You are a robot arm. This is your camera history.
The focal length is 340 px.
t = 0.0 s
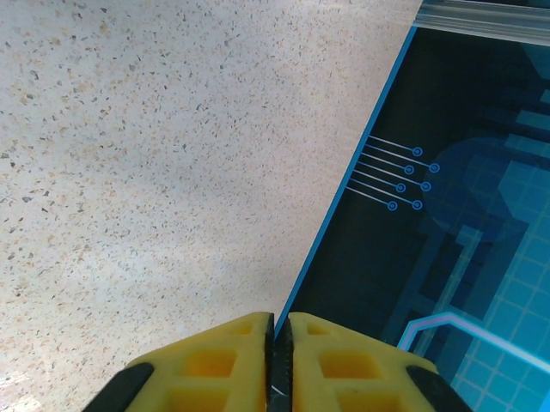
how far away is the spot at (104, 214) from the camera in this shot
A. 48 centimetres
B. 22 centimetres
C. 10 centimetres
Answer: B. 22 centimetres
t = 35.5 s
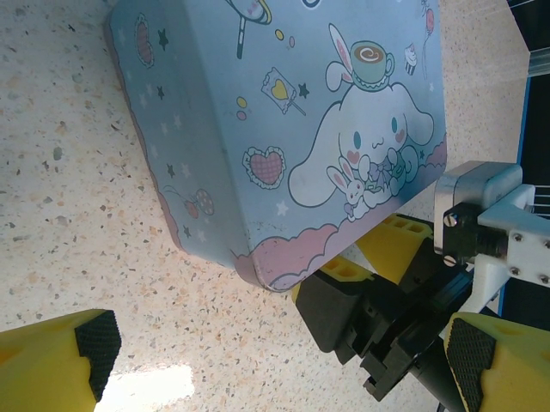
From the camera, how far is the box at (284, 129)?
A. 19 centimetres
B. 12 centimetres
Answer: B. 12 centimetres
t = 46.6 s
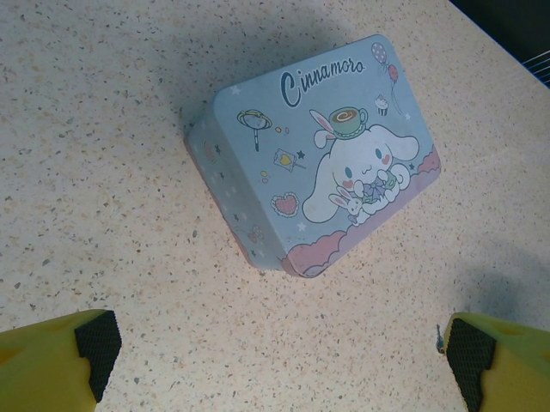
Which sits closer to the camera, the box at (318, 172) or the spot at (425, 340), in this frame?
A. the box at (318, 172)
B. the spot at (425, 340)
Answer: A. the box at (318, 172)
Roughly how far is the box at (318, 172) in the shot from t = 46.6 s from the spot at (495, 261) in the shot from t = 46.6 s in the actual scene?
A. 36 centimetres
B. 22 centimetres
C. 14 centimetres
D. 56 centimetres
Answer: A. 36 centimetres
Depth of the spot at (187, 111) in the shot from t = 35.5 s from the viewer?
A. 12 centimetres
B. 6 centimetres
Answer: A. 12 centimetres
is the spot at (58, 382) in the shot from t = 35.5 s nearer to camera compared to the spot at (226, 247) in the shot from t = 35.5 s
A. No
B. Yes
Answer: B. Yes
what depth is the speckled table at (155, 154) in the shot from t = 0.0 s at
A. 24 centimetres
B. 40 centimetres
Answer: A. 24 centimetres
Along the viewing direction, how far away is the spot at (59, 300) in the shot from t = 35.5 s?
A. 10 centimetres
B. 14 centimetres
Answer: B. 14 centimetres
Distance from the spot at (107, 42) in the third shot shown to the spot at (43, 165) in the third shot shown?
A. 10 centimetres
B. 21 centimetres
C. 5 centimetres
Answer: A. 10 centimetres
